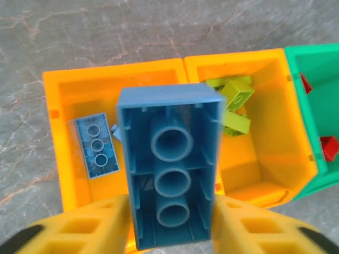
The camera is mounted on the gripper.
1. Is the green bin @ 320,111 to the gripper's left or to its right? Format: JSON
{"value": "right"}
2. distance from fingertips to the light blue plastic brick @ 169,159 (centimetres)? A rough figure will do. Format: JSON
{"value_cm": 3}
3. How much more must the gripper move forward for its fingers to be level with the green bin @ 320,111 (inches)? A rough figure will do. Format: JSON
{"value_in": 9}
